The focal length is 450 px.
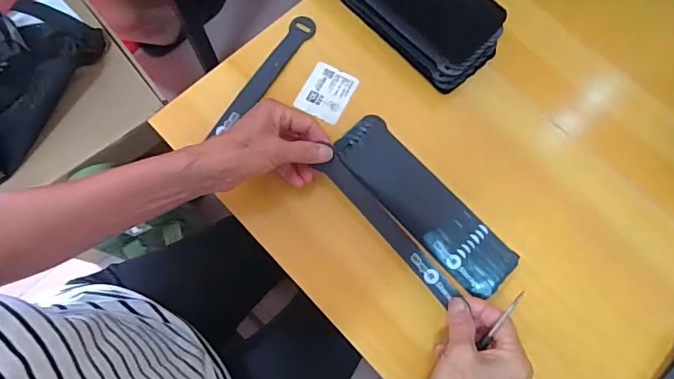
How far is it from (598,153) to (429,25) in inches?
8.23

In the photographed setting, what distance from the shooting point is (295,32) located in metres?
0.48

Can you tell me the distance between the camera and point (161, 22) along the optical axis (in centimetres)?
93.0

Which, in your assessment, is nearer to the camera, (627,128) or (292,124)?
(292,124)

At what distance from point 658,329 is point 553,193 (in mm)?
145

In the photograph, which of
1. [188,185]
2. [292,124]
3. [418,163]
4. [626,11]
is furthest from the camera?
[626,11]

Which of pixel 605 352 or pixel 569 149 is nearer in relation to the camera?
pixel 605 352

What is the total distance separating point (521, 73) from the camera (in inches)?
18.72

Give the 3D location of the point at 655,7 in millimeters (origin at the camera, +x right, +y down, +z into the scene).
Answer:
(350, -200, 497)

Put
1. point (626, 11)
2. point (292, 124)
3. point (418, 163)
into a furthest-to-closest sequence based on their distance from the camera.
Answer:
point (626, 11) → point (418, 163) → point (292, 124)

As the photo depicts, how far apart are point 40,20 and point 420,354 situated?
2.231 feet

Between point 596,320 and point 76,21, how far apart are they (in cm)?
74.7

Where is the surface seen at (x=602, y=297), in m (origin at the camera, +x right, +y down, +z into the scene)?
(0.241, 0.098, 0.409)

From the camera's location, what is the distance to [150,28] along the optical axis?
933 mm

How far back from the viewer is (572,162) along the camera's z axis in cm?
44.7

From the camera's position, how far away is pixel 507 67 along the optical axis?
476mm

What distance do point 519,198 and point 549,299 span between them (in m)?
0.10

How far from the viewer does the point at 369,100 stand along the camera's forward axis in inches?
18.89

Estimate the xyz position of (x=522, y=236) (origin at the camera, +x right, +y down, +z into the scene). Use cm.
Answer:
(17.6, 4.5, 42.8)

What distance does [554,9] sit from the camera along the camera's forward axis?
498 mm

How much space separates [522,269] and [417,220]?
0.346ft

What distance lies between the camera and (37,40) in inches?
25.43
